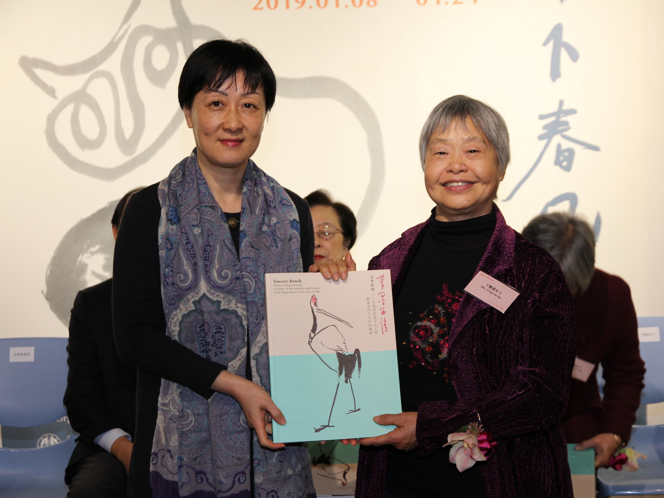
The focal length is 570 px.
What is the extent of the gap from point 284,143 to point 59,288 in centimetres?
170

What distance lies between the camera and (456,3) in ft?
11.4

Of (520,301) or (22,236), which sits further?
(22,236)

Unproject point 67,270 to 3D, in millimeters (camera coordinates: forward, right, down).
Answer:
(3644, -1675, 138)

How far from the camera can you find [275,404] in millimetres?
1367

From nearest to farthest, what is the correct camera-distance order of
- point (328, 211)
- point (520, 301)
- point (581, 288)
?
point (520, 301) → point (581, 288) → point (328, 211)

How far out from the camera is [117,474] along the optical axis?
2.25 meters

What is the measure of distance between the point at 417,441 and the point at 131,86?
3.08 meters

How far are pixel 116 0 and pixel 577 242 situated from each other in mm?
3077

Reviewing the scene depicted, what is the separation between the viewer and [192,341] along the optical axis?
1441mm

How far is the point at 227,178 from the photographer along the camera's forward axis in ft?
5.19

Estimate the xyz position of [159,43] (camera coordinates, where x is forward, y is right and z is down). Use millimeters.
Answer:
(3591, -1079, -1292)

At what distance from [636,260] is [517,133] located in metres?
1.08

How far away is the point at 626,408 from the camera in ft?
8.36

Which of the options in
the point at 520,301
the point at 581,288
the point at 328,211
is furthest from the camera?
the point at 328,211

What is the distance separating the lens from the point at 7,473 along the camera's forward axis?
2739mm

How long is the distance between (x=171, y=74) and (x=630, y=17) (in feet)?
9.35

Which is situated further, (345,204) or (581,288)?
(345,204)

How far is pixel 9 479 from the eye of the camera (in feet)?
8.89

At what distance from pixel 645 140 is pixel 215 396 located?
317 centimetres

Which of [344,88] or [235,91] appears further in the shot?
[344,88]

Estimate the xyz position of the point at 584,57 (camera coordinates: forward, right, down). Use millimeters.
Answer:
(3420, 1544, -1167)

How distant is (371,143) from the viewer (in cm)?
356
